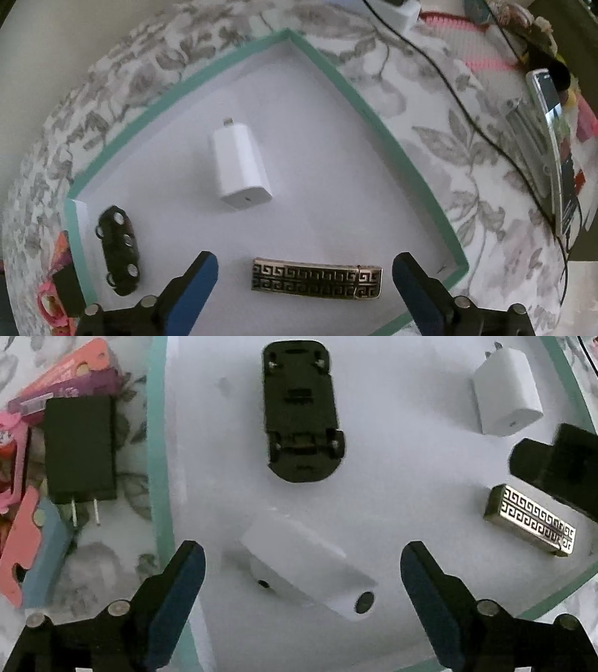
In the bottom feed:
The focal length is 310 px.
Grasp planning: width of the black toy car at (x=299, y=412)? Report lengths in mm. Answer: approx. 34 mm
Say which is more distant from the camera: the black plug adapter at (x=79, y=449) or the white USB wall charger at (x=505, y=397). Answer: the white USB wall charger
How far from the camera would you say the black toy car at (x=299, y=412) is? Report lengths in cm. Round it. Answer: approx. 15 cm
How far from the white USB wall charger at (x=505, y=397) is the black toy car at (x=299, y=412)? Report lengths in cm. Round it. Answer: approx. 12 cm
